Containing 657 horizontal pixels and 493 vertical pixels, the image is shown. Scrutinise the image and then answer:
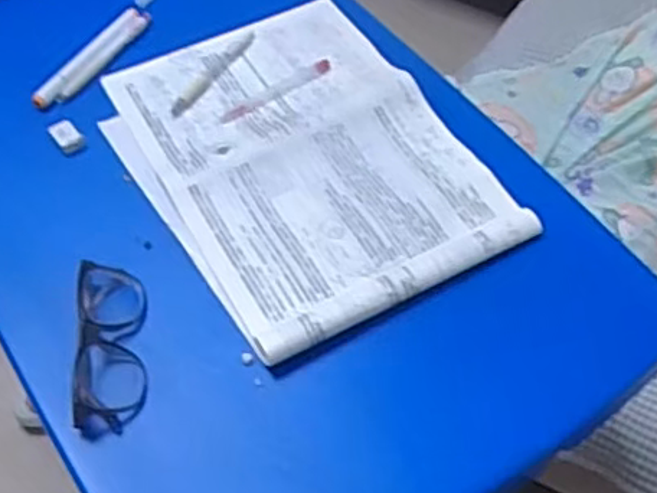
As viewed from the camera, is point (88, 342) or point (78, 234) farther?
point (78, 234)

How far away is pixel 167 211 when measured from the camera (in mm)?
765

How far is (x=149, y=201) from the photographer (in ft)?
2.56

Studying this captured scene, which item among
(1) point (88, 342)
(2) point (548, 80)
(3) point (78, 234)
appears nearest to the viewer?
(1) point (88, 342)

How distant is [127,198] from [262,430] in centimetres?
26.4

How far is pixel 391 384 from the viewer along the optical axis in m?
0.68

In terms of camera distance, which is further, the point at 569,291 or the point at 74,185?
the point at 74,185

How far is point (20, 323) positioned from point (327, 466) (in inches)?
10.93

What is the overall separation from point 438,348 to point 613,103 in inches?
21.82

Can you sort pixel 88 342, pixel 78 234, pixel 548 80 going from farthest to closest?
pixel 548 80
pixel 78 234
pixel 88 342

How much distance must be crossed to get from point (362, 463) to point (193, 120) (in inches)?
14.98

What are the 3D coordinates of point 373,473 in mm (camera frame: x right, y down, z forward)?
(34, 169, 632)

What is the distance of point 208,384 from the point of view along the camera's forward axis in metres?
0.67

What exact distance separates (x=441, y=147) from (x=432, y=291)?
16.3 centimetres

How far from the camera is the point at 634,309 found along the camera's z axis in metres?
0.69

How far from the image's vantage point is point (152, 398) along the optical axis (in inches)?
25.99

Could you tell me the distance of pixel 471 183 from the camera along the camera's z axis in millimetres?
775

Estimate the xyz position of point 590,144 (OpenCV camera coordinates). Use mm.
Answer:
(329, -128, 1082)

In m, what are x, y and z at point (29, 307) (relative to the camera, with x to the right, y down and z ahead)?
(-0.247, 0.051, 0.707)

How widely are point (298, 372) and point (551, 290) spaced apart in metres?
0.22

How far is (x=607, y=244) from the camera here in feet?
2.43

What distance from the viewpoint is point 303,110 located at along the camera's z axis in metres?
0.83
